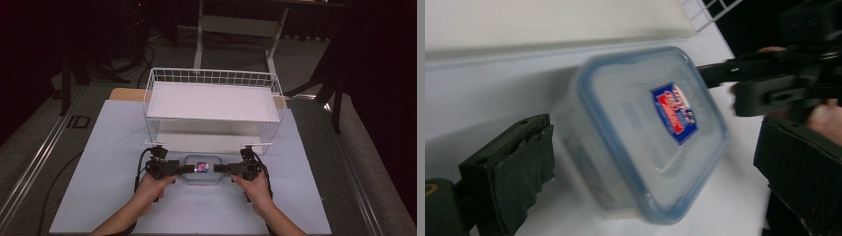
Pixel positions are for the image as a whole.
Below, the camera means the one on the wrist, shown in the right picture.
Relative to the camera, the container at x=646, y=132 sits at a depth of 0.113 m.
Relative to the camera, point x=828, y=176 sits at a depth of 0.062 m.
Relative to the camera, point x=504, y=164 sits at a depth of 0.062 m.
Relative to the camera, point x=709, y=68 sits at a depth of 0.226 m.
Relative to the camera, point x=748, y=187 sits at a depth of 0.309 m.
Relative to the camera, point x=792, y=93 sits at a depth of 0.157 m.
